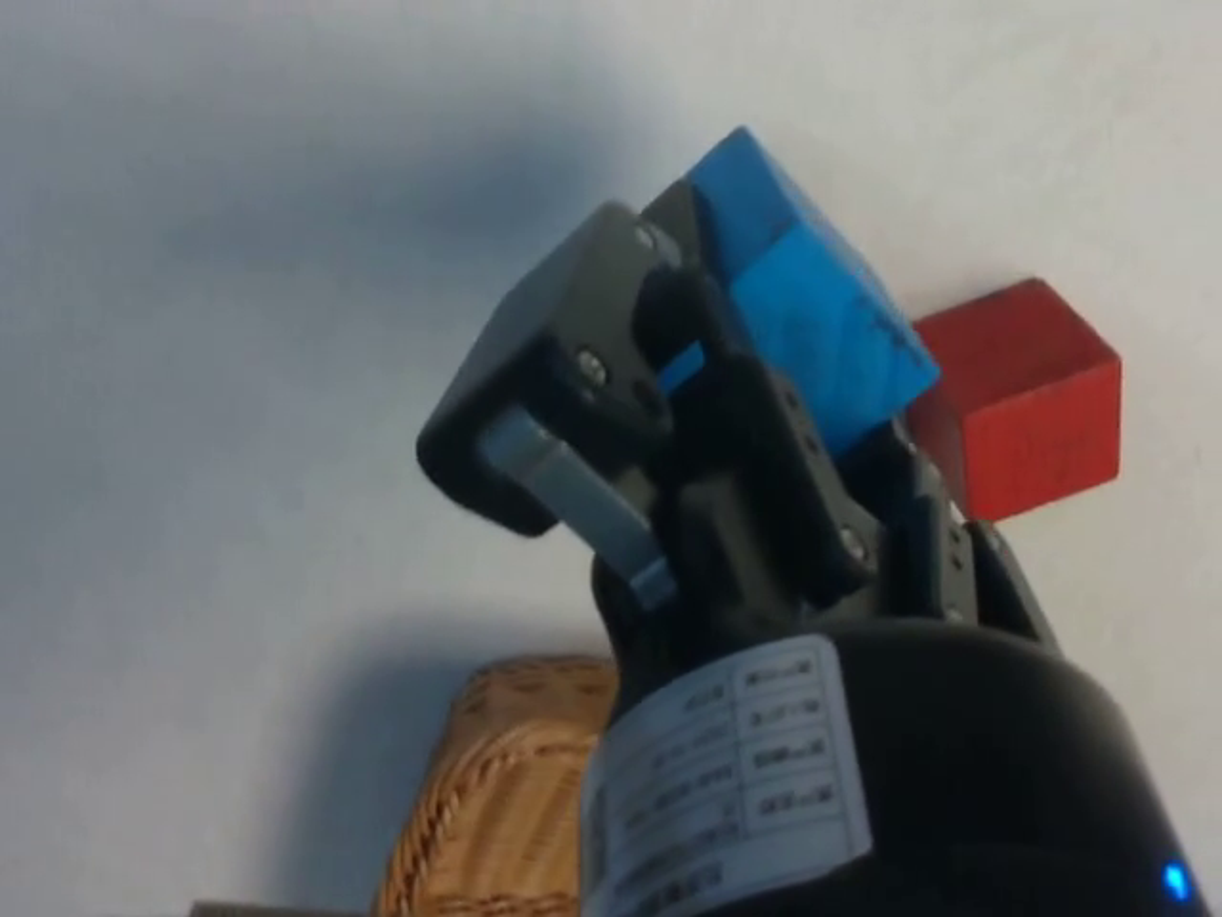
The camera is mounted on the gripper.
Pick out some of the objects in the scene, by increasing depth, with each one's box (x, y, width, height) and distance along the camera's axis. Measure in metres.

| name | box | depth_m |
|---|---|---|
| red block | [907, 279, 214, 243] | 0.338 |
| wicker basket | [374, 657, 243, 260] | 0.469 |

